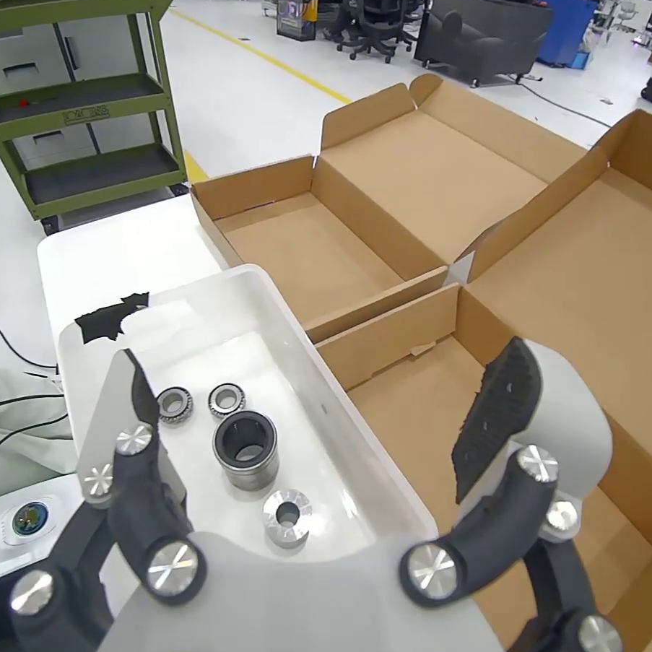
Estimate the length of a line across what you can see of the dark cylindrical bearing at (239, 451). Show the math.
True size ≈ 4.9 cm
Endpoints: (215, 453), (277, 448)
Size in the image = √((277 − 215)² + (453 − 448)²) = 62 px
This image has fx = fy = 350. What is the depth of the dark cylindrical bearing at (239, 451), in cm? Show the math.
Depth = focal length × true size / size in the image = 350 × 4.9 / 62 = 27.7 cm
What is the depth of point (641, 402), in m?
0.28
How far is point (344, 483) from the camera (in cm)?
32.3
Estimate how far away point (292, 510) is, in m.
0.27
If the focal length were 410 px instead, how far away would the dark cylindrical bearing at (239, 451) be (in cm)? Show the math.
Depth = focal length × true size / size in the image = 410 × 4.9 / 62 = 32.4 cm
